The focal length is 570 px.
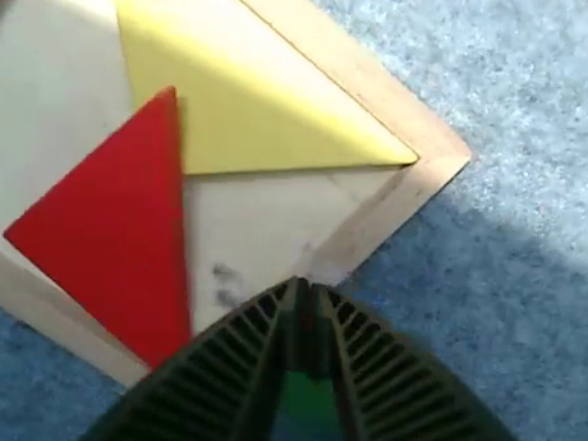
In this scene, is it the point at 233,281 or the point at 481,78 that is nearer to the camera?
the point at 481,78

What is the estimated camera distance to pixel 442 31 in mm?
136

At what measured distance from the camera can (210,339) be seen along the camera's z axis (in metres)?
0.105

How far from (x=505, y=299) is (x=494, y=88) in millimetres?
62

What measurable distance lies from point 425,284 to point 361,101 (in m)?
0.059

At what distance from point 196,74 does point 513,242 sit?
9.5cm

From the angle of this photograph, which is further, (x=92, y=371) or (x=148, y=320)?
(x=92, y=371)

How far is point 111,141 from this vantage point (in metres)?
0.145

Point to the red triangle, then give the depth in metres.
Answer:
[114, 226], 0.154 metres

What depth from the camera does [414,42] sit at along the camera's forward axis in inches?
5.43

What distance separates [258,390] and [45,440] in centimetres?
13.8

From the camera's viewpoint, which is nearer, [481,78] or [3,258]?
[481,78]

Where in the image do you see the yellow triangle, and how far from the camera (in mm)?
[242,99], 139 mm

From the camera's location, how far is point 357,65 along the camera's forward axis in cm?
13.5

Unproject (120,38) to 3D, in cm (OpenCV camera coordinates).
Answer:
(-4.1, -4.4, 14.1)

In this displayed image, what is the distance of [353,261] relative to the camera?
0.508ft

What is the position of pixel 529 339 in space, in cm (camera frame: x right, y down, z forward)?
(7.0, 3.6, 16.9)

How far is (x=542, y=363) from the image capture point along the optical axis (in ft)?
0.566

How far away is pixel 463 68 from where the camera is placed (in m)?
0.139
